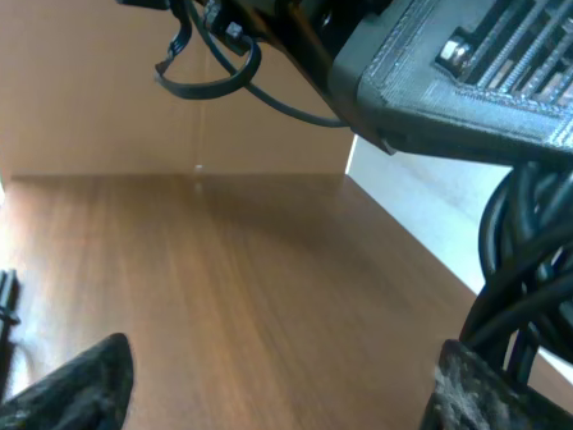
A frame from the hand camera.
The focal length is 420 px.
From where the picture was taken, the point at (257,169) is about 1060 millimeters away.
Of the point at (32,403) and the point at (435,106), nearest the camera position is the point at (32,403).
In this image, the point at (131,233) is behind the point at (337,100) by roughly 639 millimeters.
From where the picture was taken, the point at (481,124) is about 94 millimeters away.
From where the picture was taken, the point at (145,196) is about 879 millimeters away.
